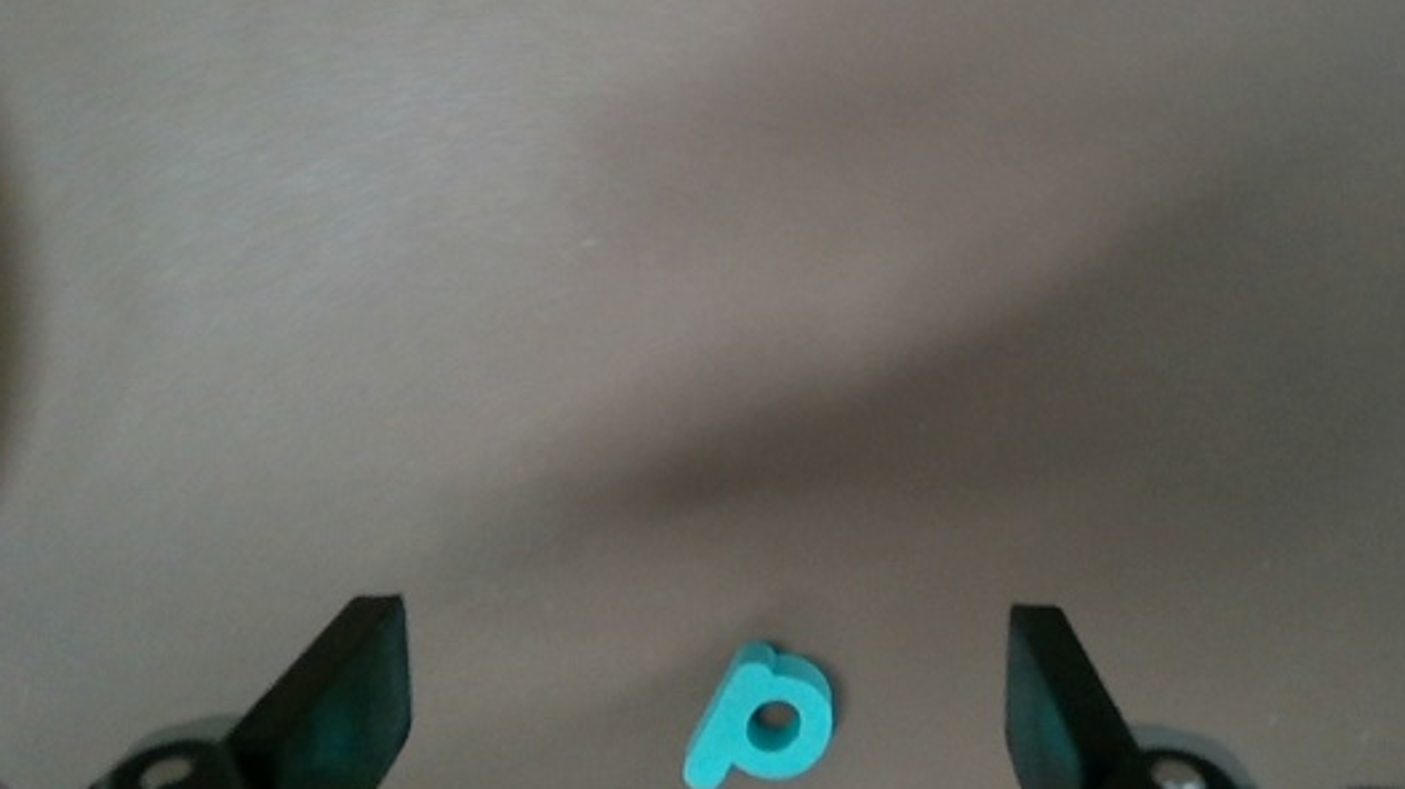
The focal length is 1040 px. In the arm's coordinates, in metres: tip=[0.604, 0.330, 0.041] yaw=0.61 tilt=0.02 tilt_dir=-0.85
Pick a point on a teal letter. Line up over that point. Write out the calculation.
Teal letter: at (774, 753)
Where the gripper would land: (729, 513)
Gap right in the image ≈ 0.008 m
Gap up in the image ≈ -0.050 m
Image right, in the arm's axes = (cos(yaw), sin(yaw)) = (cos(0.61), sin(0.61)) = (0.820, 0.573)
Image up, in the arm's axes = (-sin(yaw), cos(yaw)) = (-0.573, 0.820)
Move = gap right × image right + gap up × image up = 0.008 × (0.820, 0.573) + (-0.050) × (-0.573, 0.820) = (0.035, -0.036) m
Goal = tip + move = (0.604, 0.330) + (0.035, -0.036) = (0.639, 0.294) m
Length of the move = √(0.035² + (-0.036)²) = 0.050 m
Lined up to begin with (within 0.02 m)? 0.050 ≥ 0.02, so no
